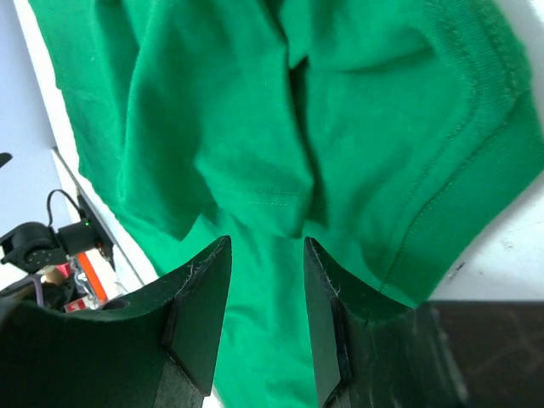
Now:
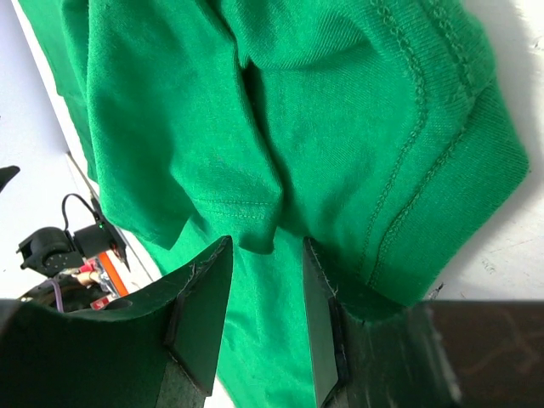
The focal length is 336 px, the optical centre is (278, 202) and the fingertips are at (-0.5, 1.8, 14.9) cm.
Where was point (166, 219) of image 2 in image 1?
[181, 211]
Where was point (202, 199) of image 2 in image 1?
[231, 189]
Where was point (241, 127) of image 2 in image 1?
[280, 123]
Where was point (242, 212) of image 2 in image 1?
[273, 200]
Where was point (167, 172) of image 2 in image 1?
[190, 164]
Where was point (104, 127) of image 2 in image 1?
[142, 116]
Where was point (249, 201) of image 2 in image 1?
[280, 190]
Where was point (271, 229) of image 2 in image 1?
[301, 216]
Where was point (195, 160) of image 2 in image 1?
[224, 152]
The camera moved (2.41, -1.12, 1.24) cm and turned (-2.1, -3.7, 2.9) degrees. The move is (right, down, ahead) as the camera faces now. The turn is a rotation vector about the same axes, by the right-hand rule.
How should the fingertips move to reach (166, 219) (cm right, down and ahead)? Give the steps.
In image 1: (181, 211)
Lens distortion: small
Corrected for the turn = (181, 211) rotated by (2.1, 3.7, -2.9) degrees = (204, 203)
Parallax in x = 204 - 166 = 38 px
Pixels from centre = 204 - 278 = -74 px
Depth = (focal length * move right - pixels from centre * move ahead) / parallax = (336 * 2.41 - (-74) * 1.24) / 38 = (809.76 - (-91.76)) / 38 = 901.52 / 38 = 23.7 cm
Right of the camera = (x - centre x) * depth / focal length = (166 - 278) * 23.7 / 336 = -7.9 cm
Down from the camera = (y - centre y) * depth / focal length = (219 - 202) * 23.7 / 336 = 1.2 cm
Offset = (right, down, depth) - fingertips = (-7.9, 1.2, 23.7) - (-0.5, 1.8, 14.9) = (-7.4, -0.6, 8.8) cm
Between the fingers? no
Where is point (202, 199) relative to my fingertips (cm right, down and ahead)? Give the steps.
In image 1: (231, 189)
Lens distortion: small
Corrected for the turn = (231, 189) rotated by (2.1, 3.7, -2.9) degrees = (252, 179)
Parallax in x = 252 - 202 = 50 px
Pixels from centre = 252 - 278 = -26 px
Depth = (focal length * move right - pixels from centre * move ahead) / parallax = (336 * 2.41 - (-26) * 1.24) / 50 = (809.76 - (-32.24)) / 50 = 842 / 50 = 16.8 cm
Right of the camera = (x - centre x) * depth / focal length = (202 - 278) * 16.8 / 336 = -3.8 cm
Down from the camera = (y - centre y) * depth / focal length = (199 - 202) * 16.8 / 336 = -0.2 cm
Offset = (right, down, depth) - fingertips = (-3.8, -0.2, 16.8) - (-0.5, 1.8, 14.9) = (-3.3, -2.0, 1.9) cm
Between the fingers? no
